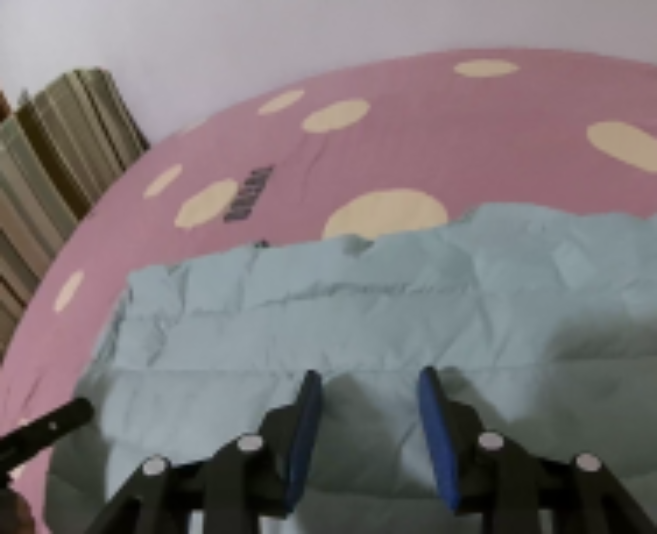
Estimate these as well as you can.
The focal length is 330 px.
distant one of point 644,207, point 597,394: point 644,207
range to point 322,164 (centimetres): 36.8
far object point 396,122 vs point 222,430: point 396,122
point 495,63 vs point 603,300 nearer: point 603,300
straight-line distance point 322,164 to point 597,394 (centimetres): 34.2
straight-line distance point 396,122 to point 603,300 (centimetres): 32.2
